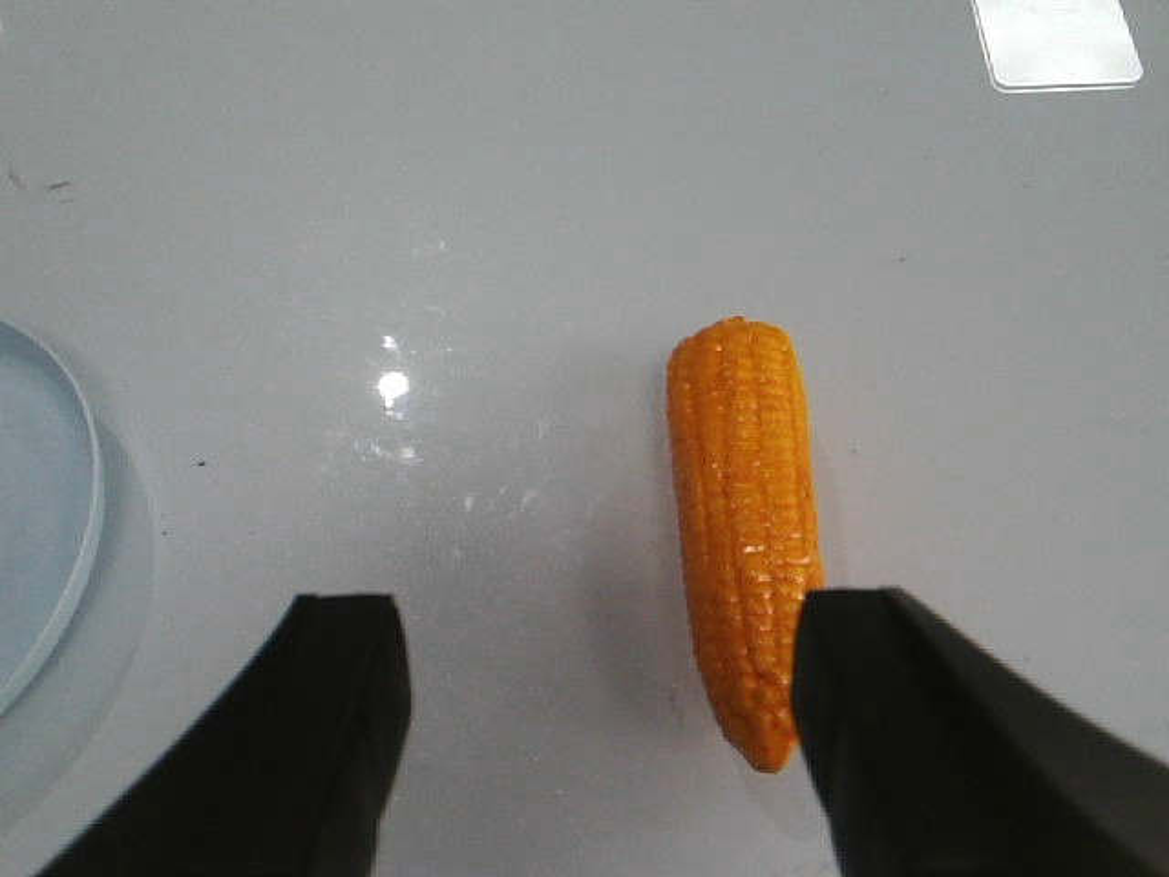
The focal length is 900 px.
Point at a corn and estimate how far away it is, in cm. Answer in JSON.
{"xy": [740, 437], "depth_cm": 26.9}
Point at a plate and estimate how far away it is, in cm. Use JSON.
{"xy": [50, 461], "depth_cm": 32.7}
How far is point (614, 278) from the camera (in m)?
0.351
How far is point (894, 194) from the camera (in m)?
0.362
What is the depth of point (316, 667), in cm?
9.6
